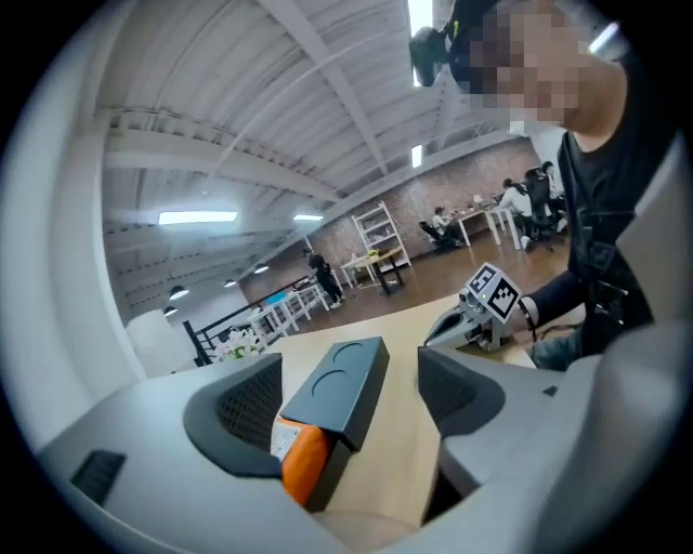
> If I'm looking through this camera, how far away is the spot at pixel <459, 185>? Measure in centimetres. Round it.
329 cm
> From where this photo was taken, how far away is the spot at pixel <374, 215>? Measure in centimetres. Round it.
420 cm
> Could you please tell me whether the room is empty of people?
No, there are several people in the room.
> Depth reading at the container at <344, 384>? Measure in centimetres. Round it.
26 cm
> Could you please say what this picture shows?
It shows a wide-angle view from a gripper over a wooden table, with a dark blue-grey box and an orange item between its jaws, and a person working nearby in a large room.
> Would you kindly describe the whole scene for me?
A gripper with dark padded jaws reaches over a light wooden table, where a dark blue-grey rectangular box sits beside an orange and white item. A person in a dark sleeveless top stands to the right, near another gripper carrying black-and-white square markers. Behind them is a large room with a brick wall, a white ceiling with bright lights, and several people at tables.
